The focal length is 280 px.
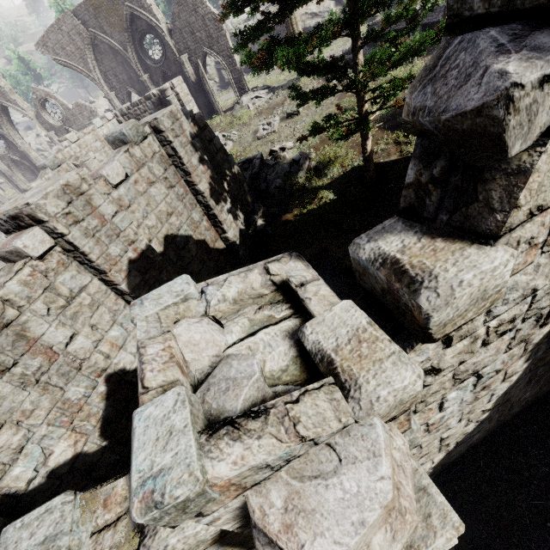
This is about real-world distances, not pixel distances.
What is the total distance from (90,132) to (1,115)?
59.0ft

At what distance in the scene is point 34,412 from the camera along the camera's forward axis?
448cm

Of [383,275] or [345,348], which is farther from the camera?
[383,275]

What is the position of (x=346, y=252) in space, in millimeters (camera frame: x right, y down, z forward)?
(2493, -791, 9555)

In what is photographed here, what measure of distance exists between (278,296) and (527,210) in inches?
63.0

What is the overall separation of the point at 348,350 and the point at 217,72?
133ft

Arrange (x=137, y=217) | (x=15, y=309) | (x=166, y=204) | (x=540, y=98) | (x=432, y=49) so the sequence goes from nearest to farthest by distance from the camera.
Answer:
(x=540, y=98) → (x=15, y=309) → (x=137, y=217) → (x=166, y=204) → (x=432, y=49)

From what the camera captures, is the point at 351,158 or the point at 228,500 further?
the point at 351,158

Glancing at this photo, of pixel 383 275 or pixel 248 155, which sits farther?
pixel 248 155

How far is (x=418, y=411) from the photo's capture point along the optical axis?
270 centimetres

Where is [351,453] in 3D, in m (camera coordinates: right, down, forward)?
(0.37, 0.86, 1.32)

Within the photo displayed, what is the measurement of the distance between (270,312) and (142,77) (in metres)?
27.6

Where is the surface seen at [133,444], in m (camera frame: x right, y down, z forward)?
(-0.64, 0.76, 1.24)

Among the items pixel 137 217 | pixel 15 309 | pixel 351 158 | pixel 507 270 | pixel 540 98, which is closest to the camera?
pixel 540 98

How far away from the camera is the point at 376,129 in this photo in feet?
41.1

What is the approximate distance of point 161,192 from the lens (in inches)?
302

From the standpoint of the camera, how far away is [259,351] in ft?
5.95

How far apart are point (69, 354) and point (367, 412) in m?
5.65

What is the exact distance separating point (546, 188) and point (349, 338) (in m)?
1.33

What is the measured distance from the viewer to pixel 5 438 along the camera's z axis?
4.12m

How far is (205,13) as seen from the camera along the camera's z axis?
1825 centimetres

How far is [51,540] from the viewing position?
2076mm

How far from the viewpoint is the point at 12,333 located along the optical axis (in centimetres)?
432
